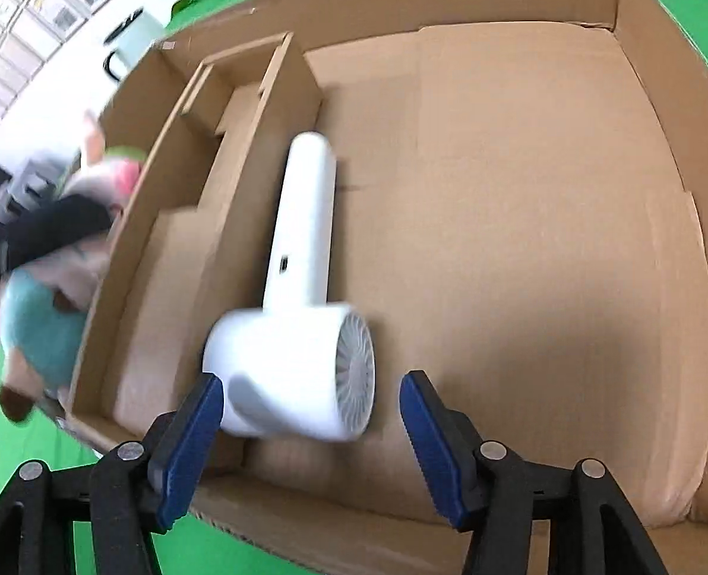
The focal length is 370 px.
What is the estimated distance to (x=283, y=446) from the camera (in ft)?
0.553

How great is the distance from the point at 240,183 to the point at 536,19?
264mm

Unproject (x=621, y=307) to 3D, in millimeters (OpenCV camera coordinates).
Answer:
(135, 10, 146)

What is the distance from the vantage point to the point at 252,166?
0.583 ft

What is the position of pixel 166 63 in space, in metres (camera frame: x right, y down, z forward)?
(-0.188, -0.235, 0.289)

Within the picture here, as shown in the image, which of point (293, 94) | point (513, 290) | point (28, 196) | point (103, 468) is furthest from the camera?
point (28, 196)

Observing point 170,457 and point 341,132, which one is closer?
point 170,457

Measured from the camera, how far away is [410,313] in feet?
0.602

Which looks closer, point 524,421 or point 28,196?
point 524,421

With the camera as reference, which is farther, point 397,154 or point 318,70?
point 318,70

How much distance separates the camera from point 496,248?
0.180 metres

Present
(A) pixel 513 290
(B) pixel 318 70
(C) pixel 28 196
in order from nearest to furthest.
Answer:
1. (A) pixel 513 290
2. (B) pixel 318 70
3. (C) pixel 28 196

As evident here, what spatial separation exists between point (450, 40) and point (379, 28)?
6.1 centimetres

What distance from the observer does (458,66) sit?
8.77 inches

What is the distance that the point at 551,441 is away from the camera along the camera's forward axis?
0.443 feet

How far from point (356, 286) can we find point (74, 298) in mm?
155

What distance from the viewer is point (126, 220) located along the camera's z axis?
0.169m

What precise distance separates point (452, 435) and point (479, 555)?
0.038 meters

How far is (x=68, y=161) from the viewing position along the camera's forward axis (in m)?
2.085

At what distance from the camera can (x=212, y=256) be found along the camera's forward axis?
15.8 centimetres

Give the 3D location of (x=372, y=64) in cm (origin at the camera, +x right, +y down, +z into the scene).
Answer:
(1.9, -17.5, 25.0)

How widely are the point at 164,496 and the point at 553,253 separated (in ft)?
0.624

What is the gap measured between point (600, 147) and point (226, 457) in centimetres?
27.3
